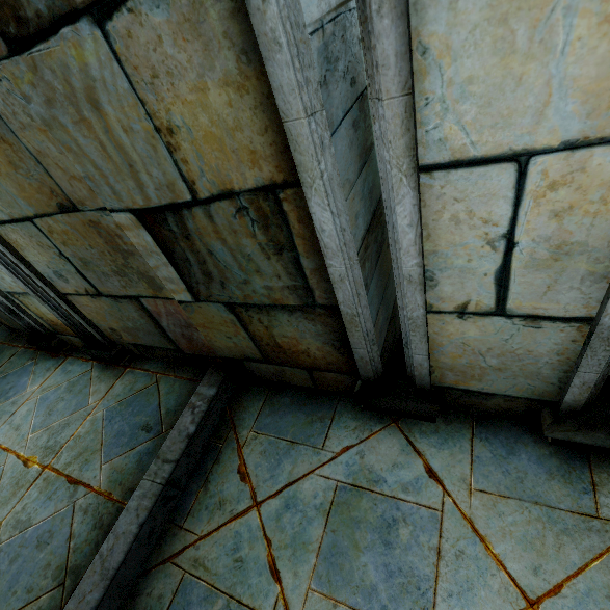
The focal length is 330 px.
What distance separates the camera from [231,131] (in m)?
1.18

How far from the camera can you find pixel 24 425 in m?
2.95

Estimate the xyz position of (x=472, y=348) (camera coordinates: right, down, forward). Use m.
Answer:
(0.78, 0.20, 1.53)

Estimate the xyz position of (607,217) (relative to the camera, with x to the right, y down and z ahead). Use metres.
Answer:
(0.88, -0.25, 0.96)

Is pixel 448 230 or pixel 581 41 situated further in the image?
pixel 448 230

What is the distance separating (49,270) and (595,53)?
3.07 meters

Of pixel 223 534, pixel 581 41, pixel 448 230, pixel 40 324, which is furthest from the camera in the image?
pixel 40 324

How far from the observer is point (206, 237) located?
1615 mm

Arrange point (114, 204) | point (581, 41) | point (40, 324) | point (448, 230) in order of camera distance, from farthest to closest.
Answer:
point (40, 324), point (114, 204), point (448, 230), point (581, 41)

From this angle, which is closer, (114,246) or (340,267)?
(340,267)

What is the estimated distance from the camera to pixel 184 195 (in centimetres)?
147

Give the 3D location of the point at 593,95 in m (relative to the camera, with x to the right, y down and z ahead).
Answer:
(0.68, -0.49, 0.79)

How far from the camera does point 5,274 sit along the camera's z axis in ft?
9.20

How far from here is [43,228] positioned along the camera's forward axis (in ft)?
6.79

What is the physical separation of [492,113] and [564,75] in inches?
6.1

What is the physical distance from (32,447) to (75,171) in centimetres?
242

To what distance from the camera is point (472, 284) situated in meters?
1.28

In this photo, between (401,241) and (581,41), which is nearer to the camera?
(581,41)

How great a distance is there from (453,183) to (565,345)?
855 mm

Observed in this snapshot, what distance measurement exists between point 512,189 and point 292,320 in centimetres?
119

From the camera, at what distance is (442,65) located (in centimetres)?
85

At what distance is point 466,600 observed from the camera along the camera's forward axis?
1.37 meters

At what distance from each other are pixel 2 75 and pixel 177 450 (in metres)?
2.04
